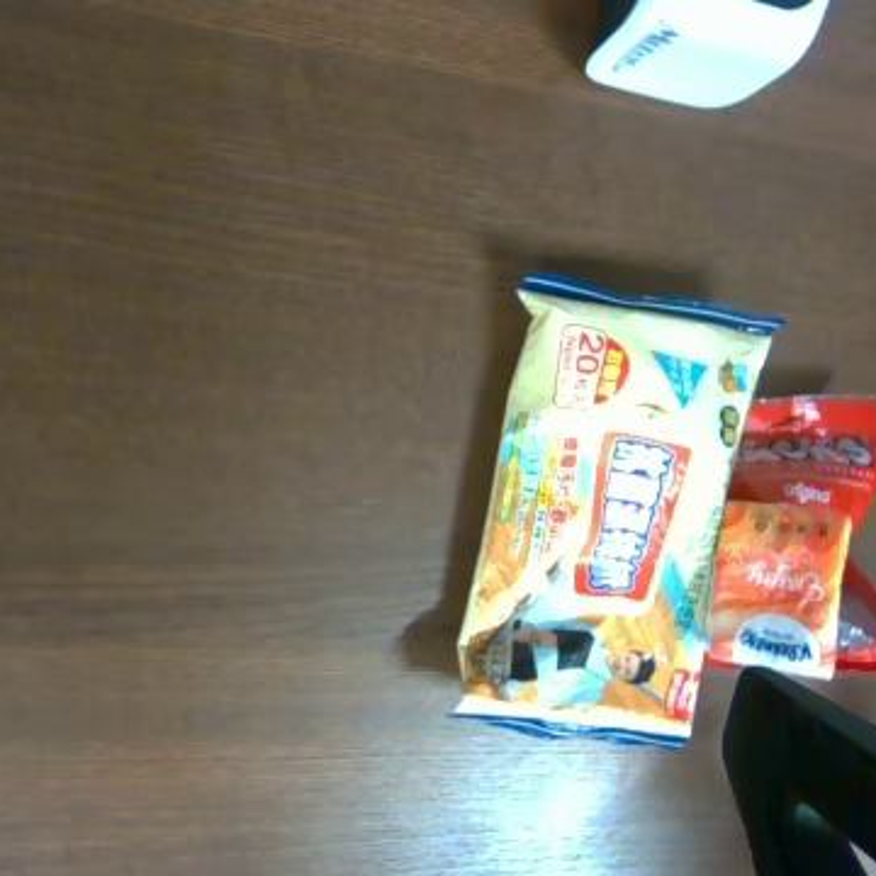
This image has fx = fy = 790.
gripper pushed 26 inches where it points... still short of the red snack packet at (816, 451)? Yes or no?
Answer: no
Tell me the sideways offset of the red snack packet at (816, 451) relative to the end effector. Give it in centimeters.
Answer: For the fingers to line up with the red snack packet at (816, 451), the hand should shift 25 centimeters right.
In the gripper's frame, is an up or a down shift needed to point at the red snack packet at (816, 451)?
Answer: In the end effector's frame, pointing straight at the red snack packet at (816, 451) requires the gripper to move down.
